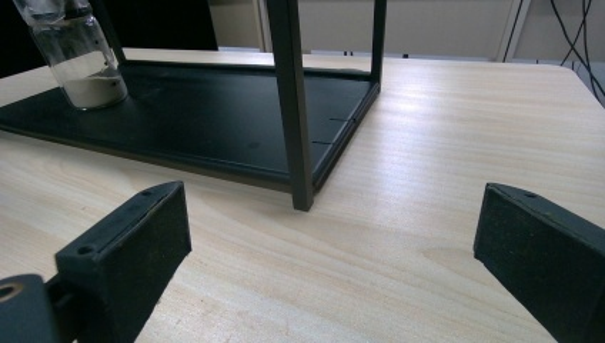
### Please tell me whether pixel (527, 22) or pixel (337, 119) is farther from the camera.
Pixel (527, 22)

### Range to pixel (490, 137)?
About 9.7 inches

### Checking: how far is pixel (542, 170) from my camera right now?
About 8.1 inches

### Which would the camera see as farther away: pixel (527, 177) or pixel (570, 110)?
Pixel (570, 110)

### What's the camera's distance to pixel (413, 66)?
About 15.7 inches

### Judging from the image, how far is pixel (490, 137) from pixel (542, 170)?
About 1.9 inches

